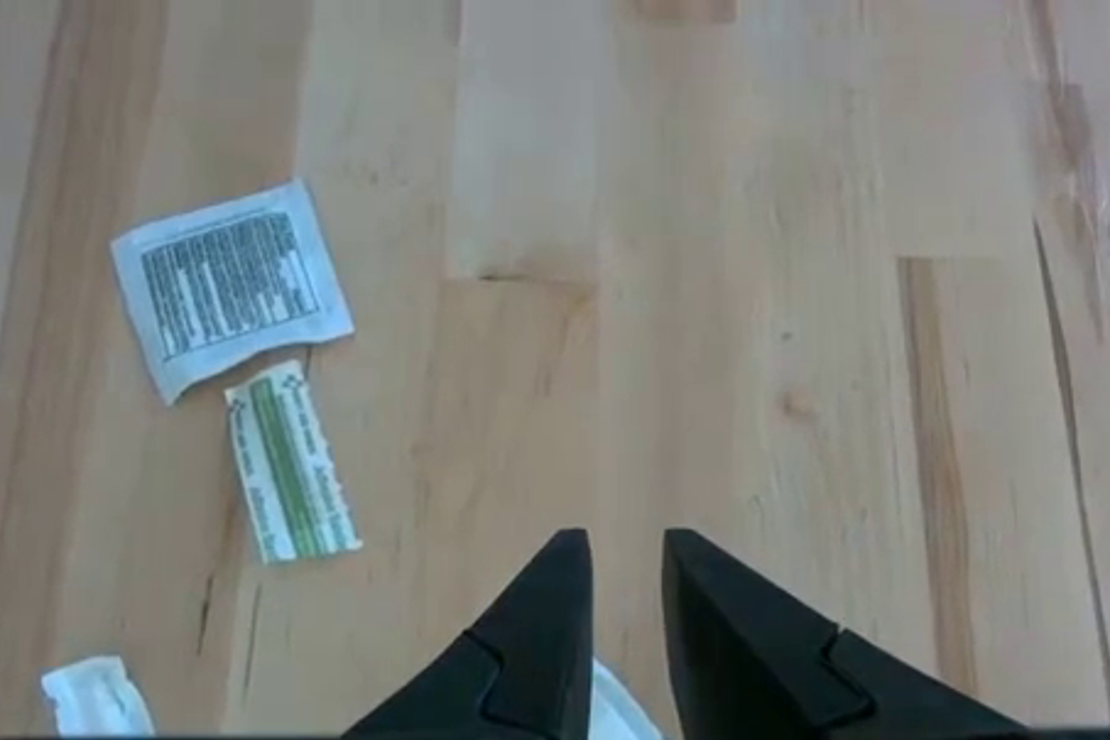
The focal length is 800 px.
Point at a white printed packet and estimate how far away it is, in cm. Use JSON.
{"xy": [231, 290], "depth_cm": 21.8}
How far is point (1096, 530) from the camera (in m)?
0.211
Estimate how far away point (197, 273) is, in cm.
21.9
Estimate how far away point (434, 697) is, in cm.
6.3
